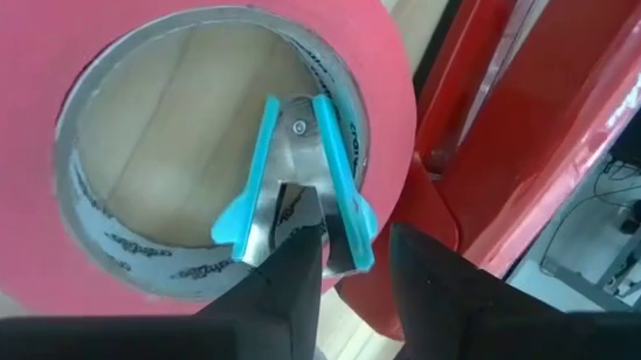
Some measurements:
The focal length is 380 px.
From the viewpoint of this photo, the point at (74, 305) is 3.7 in away.
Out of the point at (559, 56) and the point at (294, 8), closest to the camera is the point at (294, 8).
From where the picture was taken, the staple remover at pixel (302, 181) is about 4.1 in away.
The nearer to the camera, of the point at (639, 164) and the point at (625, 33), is the point at (625, 33).
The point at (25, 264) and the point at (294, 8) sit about 3.3 in from each other.
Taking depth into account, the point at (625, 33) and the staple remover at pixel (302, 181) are 3.7 in apart.
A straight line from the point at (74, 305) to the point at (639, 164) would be 82.5 in long.
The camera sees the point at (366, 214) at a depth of 4.2 in.
